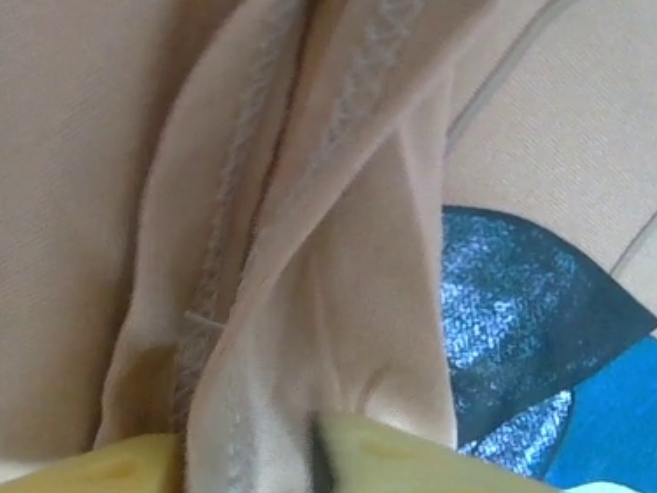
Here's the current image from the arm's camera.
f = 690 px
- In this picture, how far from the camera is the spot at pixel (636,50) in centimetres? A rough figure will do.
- About 10 centimeters.
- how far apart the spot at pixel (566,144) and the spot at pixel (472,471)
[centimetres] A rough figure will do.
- About 5 centimeters.
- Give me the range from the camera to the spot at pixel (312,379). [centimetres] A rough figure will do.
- About 11 centimeters.
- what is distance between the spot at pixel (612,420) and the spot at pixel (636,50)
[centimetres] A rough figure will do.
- About 7 centimeters.
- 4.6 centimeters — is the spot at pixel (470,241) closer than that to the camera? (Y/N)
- N.
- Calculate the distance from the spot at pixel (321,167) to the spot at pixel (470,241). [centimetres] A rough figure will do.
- About 3 centimeters.
